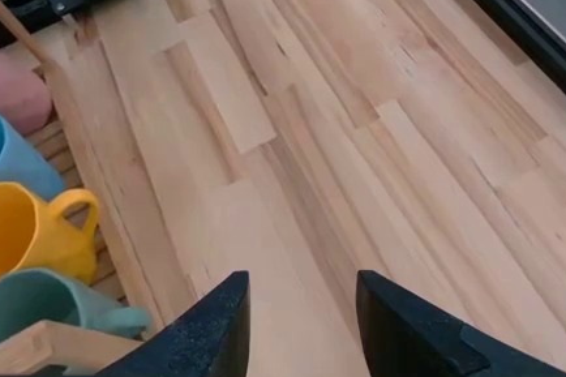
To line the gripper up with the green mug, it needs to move 184 mm left.
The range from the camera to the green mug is 312 mm.
